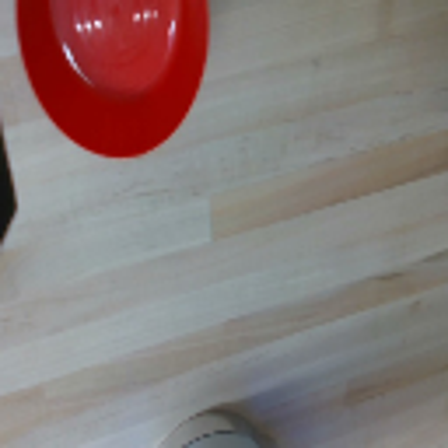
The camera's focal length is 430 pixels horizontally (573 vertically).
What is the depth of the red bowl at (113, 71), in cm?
27.2
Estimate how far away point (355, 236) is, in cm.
40.1
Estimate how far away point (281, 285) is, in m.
0.401
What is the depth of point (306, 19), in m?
0.323
